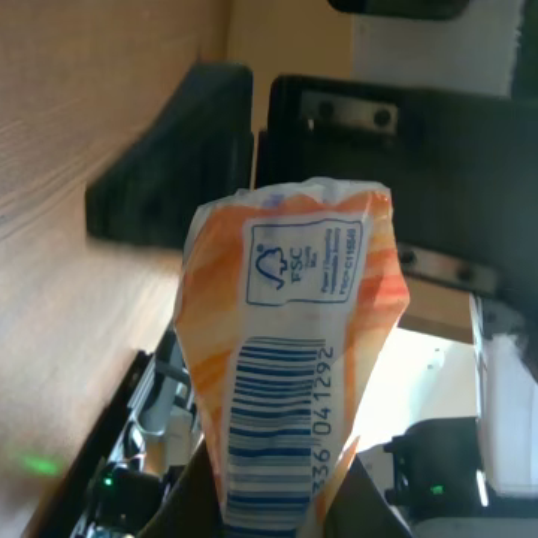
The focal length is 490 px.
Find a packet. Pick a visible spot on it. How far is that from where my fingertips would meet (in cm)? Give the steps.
Where the fingertips would meet: at (274, 441), depth ≈ 9.5 cm
Packet: at (293, 301), depth ≈ 6.9 cm
Forward = object depth − fingertip depth = 6.9 − 9.5 = -2.6 cm
Right of the fingertips ≈ 0.3 cm
Down from the fingertips ≈ -2.9 cm
Straight-line distance = √(forward² + right² + down²) = √((-2.6)² + 0.3² + (-2.9)²) = 3.9 cm
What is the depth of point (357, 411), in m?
0.07
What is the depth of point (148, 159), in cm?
12.1
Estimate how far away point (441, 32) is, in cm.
14.4
